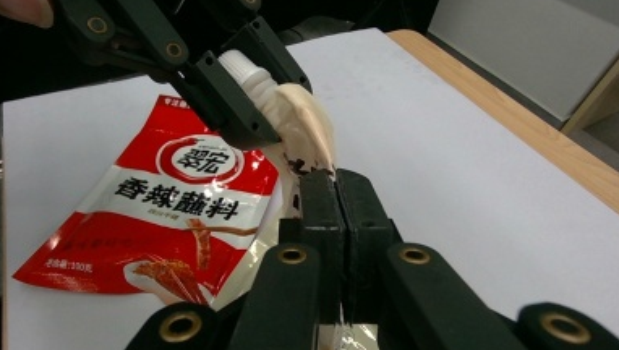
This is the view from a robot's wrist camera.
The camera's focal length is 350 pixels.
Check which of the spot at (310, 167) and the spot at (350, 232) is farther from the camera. the spot at (310, 167)
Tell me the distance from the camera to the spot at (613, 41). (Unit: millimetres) approximately 1123 mm
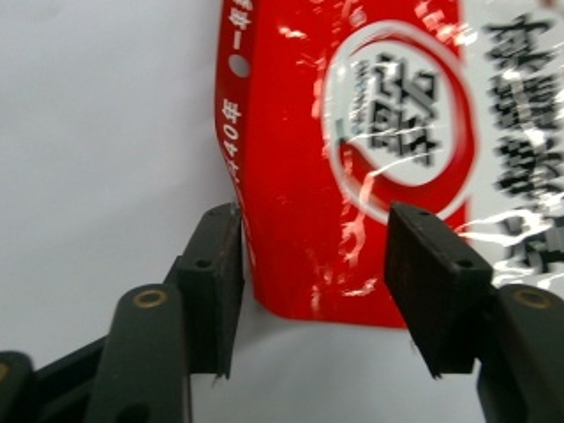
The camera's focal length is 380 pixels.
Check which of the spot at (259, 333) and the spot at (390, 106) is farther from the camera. the spot at (390, 106)
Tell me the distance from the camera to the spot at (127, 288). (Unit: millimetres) approximately 123 mm
